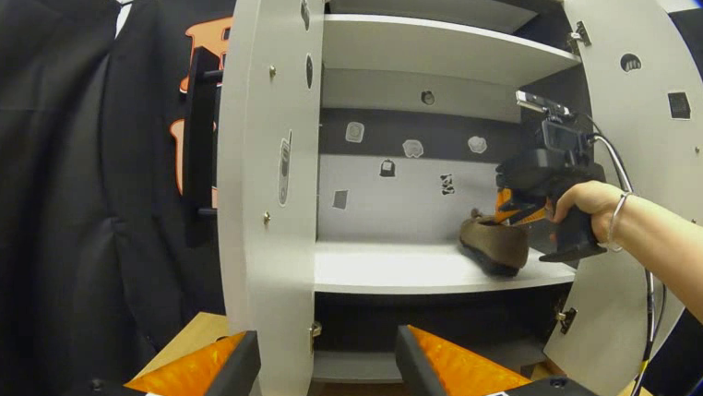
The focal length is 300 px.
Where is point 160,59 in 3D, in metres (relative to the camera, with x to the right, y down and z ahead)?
(-0.633, -0.538, 0.737)

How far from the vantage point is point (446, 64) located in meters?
0.612

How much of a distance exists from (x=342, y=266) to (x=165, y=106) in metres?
0.780

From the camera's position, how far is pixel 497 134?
2.382ft

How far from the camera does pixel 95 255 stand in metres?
0.659

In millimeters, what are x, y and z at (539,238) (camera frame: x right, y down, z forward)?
(464, 110, 616)

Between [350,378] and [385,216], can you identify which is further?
[385,216]

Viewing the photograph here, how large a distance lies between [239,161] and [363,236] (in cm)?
64.1

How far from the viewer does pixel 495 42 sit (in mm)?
450

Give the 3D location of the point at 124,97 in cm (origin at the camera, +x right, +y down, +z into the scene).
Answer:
(-77.9, -40.5, 74.3)

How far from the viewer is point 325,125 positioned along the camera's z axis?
71.9cm

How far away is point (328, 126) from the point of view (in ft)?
2.363

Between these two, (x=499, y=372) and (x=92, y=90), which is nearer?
(x=499, y=372)

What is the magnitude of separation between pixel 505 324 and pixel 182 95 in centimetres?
114.1

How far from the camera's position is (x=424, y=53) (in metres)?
0.562

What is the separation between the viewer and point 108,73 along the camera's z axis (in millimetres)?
733

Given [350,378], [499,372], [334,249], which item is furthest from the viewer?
[334,249]

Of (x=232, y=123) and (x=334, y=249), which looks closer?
(x=232, y=123)

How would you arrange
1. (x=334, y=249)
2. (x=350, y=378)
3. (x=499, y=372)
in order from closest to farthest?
(x=499, y=372), (x=350, y=378), (x=334, y=249)

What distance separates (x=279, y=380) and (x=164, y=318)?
35.46 inches

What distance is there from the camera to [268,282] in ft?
0.599

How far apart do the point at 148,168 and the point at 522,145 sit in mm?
1150

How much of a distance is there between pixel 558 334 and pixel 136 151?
126.5cm
